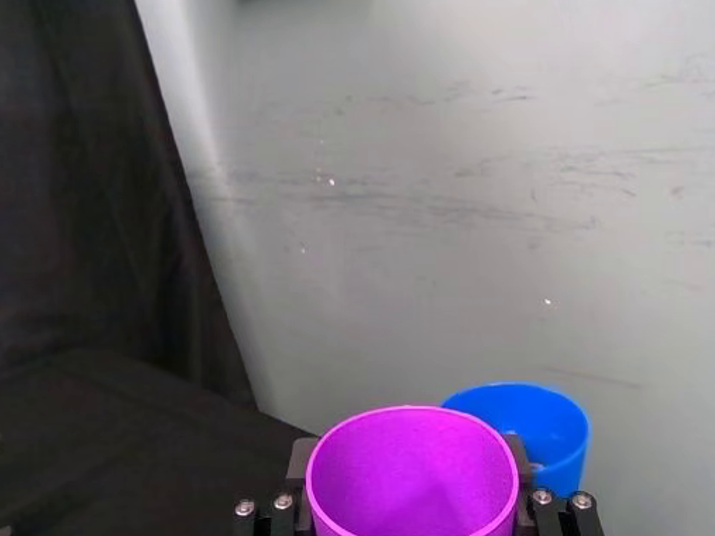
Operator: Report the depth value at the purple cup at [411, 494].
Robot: 166 millimetres
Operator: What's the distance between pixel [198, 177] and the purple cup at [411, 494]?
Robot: 927 millimetres
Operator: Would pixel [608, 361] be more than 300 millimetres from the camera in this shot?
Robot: yes
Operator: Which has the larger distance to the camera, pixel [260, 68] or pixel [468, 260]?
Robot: pixel [260, 68]
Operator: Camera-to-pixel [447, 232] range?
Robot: 715 millimetres
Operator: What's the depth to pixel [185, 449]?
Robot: 541 millimetres
